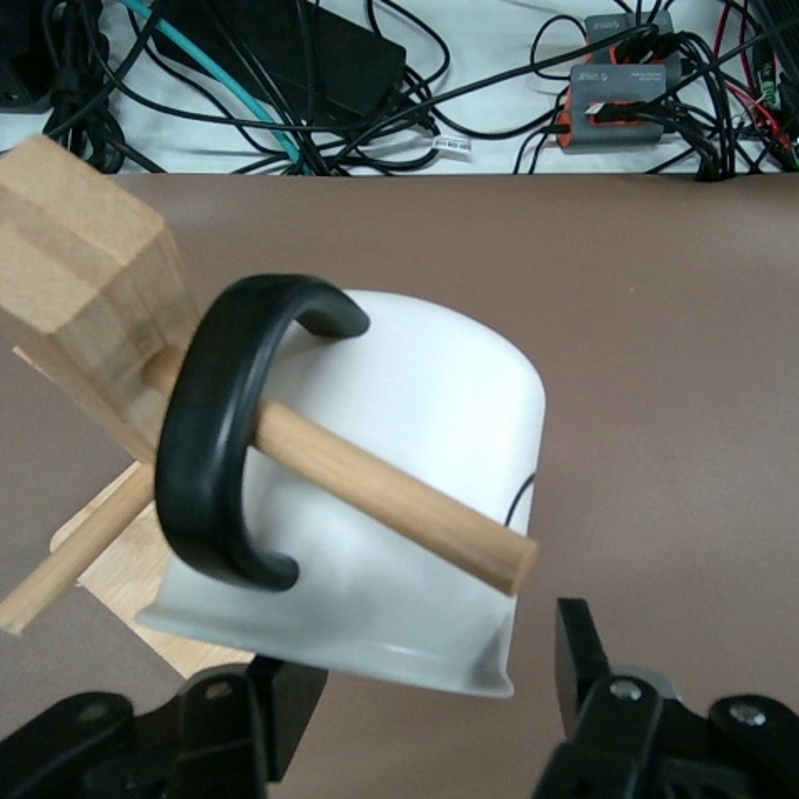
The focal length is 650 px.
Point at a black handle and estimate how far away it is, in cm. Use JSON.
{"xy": [205, 436], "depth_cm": 8.2}
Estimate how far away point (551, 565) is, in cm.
44.8
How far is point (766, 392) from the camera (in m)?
0.54
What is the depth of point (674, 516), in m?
0.48
